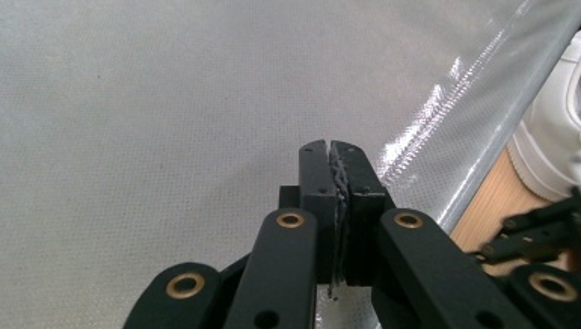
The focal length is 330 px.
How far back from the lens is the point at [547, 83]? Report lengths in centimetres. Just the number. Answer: 29
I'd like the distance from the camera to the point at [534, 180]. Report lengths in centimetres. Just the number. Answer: 31
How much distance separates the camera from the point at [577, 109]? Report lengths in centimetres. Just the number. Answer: 28
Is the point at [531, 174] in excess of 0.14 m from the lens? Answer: yep
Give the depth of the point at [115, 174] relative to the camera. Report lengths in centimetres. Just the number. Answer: 17
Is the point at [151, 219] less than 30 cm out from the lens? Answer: yep
